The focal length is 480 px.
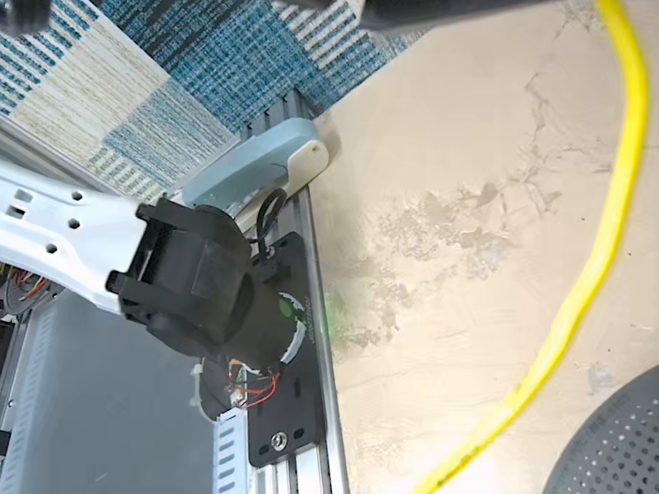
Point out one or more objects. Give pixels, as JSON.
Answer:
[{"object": "yellow cable", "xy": [617, 204]}]

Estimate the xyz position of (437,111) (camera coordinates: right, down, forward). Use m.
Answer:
(0.100, -0.113, 0.439)

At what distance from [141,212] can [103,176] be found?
16.39 inches

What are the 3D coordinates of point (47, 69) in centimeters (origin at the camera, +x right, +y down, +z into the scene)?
(-30.5, -17.9, 57.7)

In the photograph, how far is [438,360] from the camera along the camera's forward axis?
321mm

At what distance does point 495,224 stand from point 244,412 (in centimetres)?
25.3

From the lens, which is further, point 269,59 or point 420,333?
point 269,59

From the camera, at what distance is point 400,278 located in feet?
1.234

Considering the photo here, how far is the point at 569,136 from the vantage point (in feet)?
1.111

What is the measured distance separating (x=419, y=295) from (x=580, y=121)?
0.539 ft

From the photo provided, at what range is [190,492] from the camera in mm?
408

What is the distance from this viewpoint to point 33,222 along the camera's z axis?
30.3cm

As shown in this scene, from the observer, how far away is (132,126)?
2.095 feet

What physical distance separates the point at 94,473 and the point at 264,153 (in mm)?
353

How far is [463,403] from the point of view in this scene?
29.5 cm

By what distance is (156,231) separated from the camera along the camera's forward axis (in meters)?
0.320

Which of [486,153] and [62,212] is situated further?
[486,153]

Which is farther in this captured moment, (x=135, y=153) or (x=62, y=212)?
(x=135, y=153)
